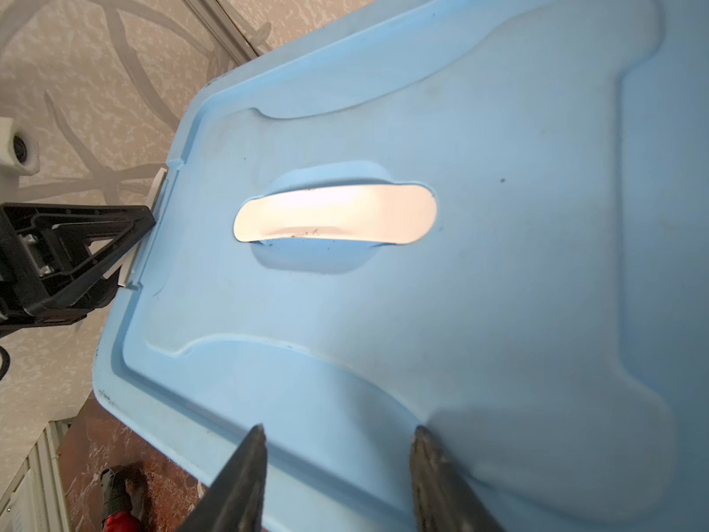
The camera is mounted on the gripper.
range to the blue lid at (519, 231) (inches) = 3.9
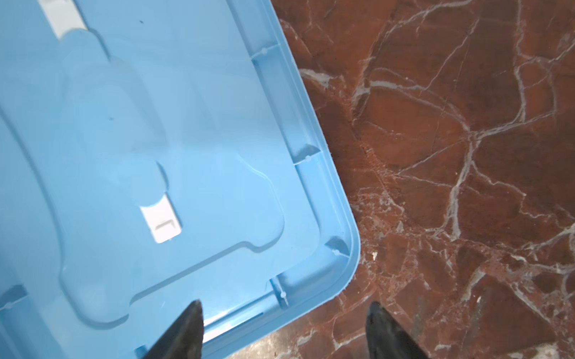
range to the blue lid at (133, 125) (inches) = 6.3
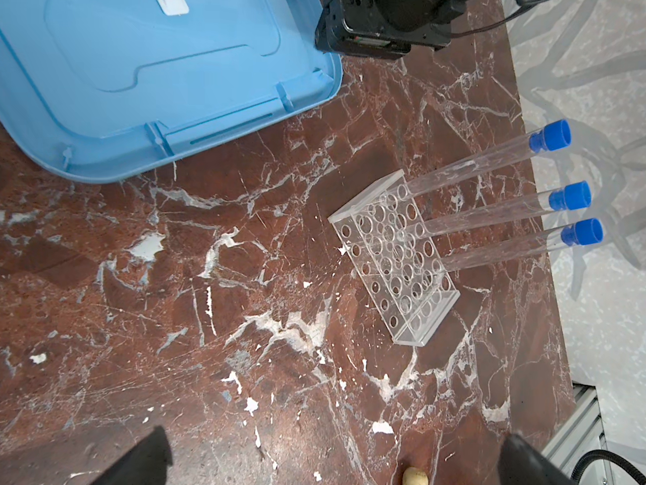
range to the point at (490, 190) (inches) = 18.1
